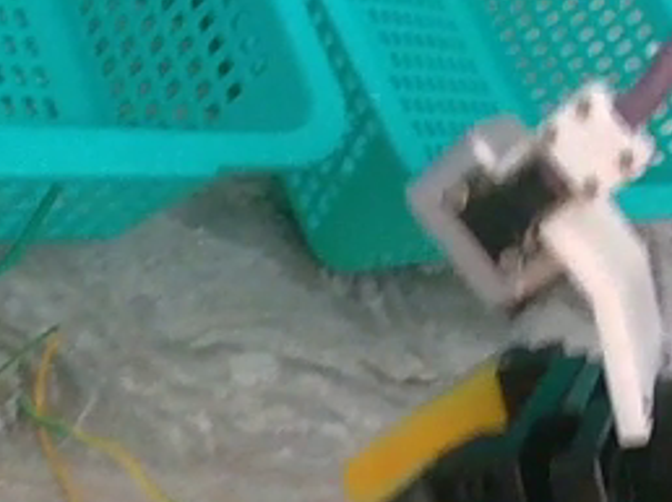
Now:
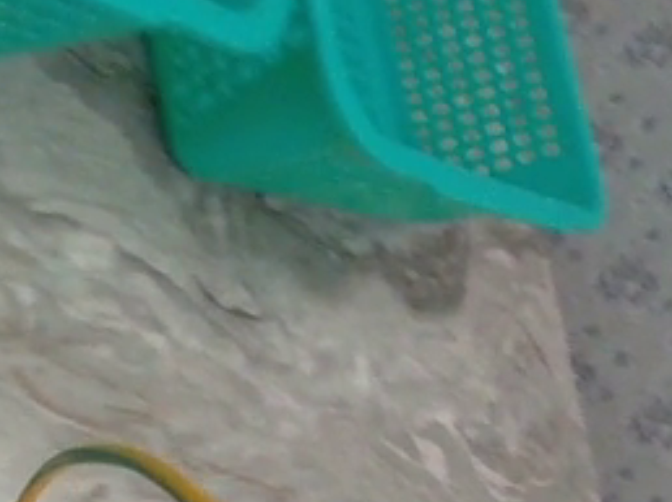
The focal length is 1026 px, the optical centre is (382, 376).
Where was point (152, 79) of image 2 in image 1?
[282, 196]
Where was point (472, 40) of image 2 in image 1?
[594, 48]
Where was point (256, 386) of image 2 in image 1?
hidden
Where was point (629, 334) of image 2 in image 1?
out of view
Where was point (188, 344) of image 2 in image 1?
[367, 424]
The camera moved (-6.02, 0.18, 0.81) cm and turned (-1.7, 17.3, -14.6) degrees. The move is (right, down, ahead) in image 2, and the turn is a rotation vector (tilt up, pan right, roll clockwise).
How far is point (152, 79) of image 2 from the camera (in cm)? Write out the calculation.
Match in image 1: (282, 196)
Lens distortion: small
Corrected for the turn = (282, 196) rotated by (1.7, -17.3, 14.6) degrees = (10, 88)
Shift in x = 10 - 152 = -142 px
Pixels from centre = 10 - 382 = -372 px
Depth = (focal length * move right - pixels from centre * move ahead) / shift = (1026 * (-6.02) - (-372) * 0.81) / (-142) = (-6176.52 - (-301.32)) / (-142) = -5875.2 / (-142) = 41.4 cm
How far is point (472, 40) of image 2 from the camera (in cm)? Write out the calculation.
Match in image 1: (594, 48)
Lens distortion: small
Corrected for the turn = (594, 48) rotated by (1.7, -17.3, 14.6) degrees = (363, 48)
Shift in x = 363 - 472 = -109 px
Pixels from centre = 363 - 382 = -19 px
Depth = (focal length * move right - pixels from centre * move ahead) / shift = (1026 * (-6.02) - (-19) * 0.81) / (-109) = (-6176.52 - (-15.39)) / (-109) = -6161.13 / (-109) = 56.5 cm
